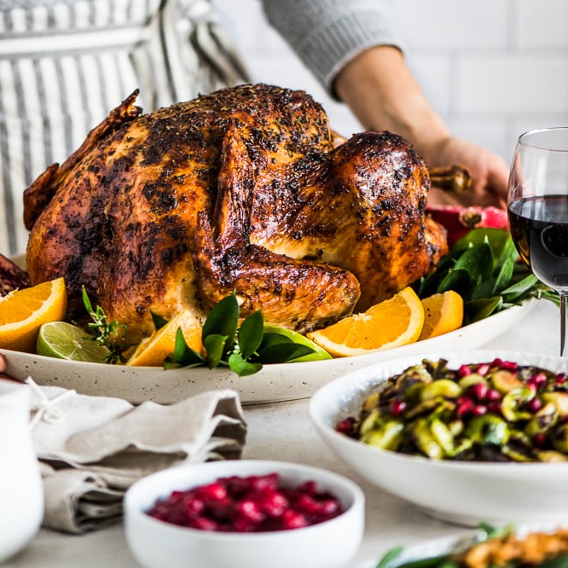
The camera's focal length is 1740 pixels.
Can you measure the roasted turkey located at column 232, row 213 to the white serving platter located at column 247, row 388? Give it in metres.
0.15 m
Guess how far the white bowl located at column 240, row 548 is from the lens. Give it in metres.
0.94 m
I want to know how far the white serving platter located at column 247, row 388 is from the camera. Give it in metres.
1.24 m
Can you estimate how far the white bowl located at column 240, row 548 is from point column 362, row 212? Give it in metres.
0.48 m
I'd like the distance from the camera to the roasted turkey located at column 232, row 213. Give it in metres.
1.33 m
